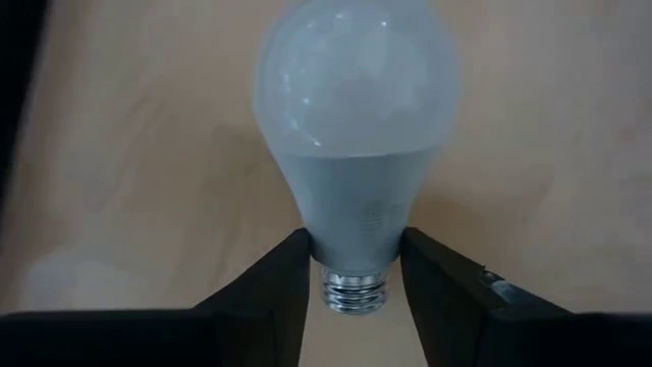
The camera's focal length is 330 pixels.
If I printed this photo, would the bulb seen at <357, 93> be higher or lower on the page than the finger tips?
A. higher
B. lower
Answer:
A
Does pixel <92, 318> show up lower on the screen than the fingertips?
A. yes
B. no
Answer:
A
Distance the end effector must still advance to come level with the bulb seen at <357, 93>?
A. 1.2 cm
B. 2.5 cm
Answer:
B
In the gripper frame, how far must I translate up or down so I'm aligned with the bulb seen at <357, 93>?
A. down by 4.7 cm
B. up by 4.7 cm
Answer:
B
